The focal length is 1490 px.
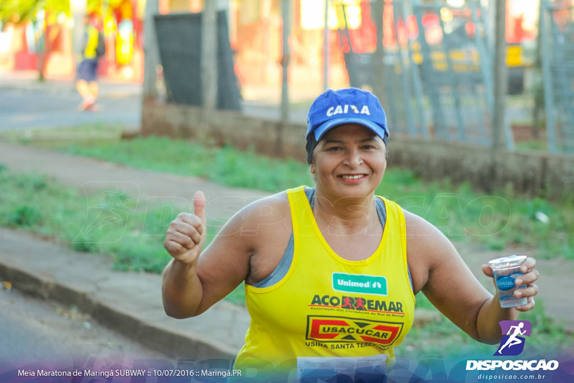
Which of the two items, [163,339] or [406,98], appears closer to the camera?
[163,339]

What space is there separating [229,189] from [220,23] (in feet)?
25.1

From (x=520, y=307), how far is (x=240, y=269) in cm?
100

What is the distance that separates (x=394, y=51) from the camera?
2403 centimetres

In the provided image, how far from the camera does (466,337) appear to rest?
877 centimetres

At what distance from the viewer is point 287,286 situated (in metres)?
4.83

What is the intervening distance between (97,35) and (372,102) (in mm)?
32041

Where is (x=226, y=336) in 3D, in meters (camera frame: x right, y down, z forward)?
(-0.36, 0.87, 8.94)

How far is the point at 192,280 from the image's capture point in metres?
4.87

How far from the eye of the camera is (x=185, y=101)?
26.9m

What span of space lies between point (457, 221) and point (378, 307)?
30.8 feet

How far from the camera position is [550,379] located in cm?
508

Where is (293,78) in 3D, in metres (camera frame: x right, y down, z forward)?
(0.16, -2.90, 38.12)

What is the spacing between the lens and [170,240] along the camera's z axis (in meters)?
4.48

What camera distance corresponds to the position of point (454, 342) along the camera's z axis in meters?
8.66

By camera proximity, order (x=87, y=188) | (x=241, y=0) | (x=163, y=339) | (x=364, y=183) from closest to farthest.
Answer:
(x=364, y=183) < (x=163, y=339) < (x=87, y=188) < (x=241, y=0)

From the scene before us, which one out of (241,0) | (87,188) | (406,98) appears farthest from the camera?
(241,0)

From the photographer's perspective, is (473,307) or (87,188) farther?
(87,188)

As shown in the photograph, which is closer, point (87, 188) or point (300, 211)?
point (300, 211)

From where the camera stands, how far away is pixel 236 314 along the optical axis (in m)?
9.73

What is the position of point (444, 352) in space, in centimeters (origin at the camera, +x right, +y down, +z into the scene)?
(87, 89, 823)

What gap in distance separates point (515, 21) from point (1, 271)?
4236 cm

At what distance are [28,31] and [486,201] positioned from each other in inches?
2313
